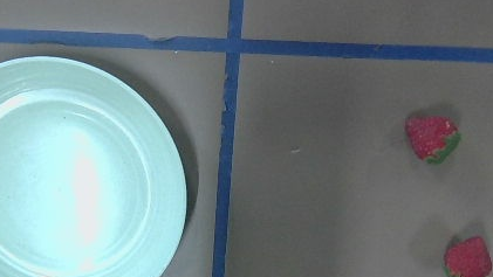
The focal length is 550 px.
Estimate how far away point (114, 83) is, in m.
0.37
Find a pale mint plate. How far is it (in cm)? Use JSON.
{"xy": [52, 182], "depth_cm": 41.1}
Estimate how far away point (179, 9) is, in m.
0.38
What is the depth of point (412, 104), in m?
0.39
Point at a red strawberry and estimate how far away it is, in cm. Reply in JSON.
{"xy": [433, 136], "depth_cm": 36.8}
